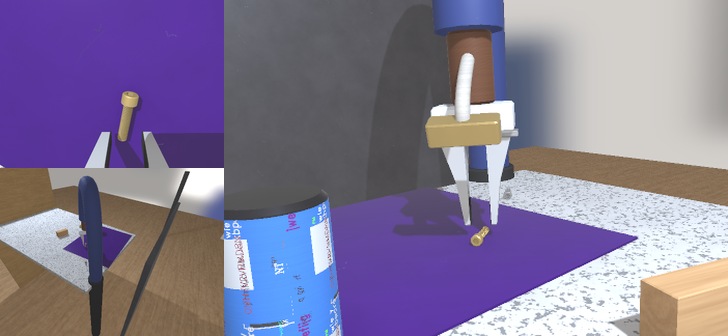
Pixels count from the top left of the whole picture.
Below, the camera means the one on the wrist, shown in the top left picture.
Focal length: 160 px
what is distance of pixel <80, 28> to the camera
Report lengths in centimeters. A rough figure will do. 12cm
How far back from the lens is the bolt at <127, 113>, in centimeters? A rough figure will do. 12cm
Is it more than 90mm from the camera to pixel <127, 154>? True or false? true
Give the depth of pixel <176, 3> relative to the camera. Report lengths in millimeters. 103mm
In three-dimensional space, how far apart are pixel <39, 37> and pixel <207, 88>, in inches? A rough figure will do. 5in
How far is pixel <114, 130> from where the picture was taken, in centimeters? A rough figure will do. 14cm
